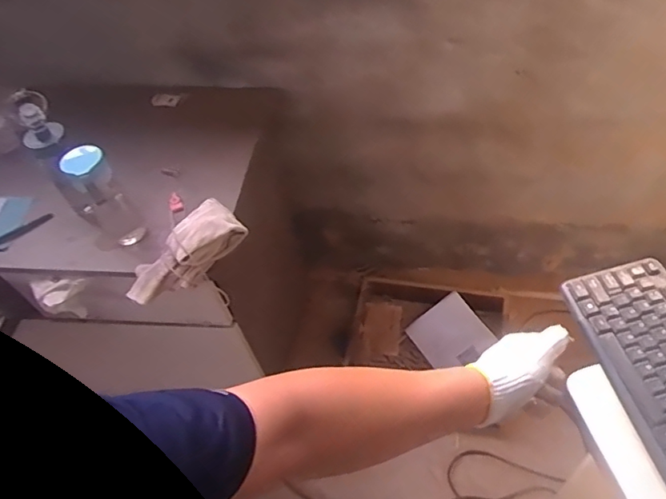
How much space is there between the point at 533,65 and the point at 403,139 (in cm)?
37.4

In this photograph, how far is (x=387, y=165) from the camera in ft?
4.91

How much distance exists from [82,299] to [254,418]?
2.624 ft

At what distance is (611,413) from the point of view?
560mm

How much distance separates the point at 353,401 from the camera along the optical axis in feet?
1.43

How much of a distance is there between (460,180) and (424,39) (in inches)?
17.69

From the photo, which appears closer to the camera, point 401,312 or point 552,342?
point 552,342

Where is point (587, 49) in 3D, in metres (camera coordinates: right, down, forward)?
(0.574, -0.452, 1.162)

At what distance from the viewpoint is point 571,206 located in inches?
59.36

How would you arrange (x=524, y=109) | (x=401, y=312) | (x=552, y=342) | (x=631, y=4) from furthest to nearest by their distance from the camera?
(x=401, y=312) > (x=524, y=109) > (x=631, y=4) > (x=552, y=342)

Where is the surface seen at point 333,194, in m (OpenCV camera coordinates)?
(0.003, -0.162, 1.577)

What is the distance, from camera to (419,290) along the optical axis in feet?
5.69

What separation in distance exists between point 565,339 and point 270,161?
1.04m

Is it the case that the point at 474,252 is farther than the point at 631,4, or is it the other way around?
the point at 474,252

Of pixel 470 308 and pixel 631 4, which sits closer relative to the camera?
pixel 631 4

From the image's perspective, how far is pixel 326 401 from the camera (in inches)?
16.71

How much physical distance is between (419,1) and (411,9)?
0.083 ft

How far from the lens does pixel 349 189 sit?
61.37 inches

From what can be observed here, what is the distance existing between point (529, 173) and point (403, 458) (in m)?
0.88

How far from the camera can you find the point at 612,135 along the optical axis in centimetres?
133.7

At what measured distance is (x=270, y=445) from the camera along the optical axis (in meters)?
0.40

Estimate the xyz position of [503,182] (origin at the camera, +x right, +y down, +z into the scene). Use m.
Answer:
(0.492, -0.192, 1.499)

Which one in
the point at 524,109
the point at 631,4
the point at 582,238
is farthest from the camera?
the point at 582,238
